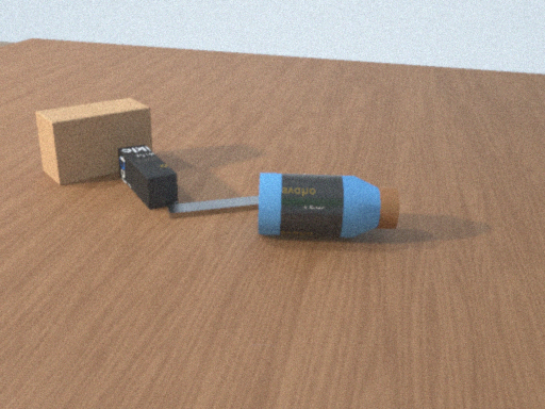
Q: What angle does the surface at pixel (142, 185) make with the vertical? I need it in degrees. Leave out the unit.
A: 0
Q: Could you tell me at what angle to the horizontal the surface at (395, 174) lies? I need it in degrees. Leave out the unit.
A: 0
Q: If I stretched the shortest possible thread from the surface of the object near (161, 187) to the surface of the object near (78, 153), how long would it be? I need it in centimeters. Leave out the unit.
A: 1.1
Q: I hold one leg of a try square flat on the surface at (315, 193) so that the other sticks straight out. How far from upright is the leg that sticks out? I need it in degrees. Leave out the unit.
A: 43
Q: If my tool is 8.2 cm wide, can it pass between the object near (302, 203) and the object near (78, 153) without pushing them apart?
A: yes
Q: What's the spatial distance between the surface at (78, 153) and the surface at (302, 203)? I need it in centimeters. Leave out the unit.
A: 21.0
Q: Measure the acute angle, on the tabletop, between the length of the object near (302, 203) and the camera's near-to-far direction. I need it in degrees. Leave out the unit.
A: 90
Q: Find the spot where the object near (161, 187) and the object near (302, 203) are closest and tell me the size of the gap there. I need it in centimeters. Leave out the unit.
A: 6.8
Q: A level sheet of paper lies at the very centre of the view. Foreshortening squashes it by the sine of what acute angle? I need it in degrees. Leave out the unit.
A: 24
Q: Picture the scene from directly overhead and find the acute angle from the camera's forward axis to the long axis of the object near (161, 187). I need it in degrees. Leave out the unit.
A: 31
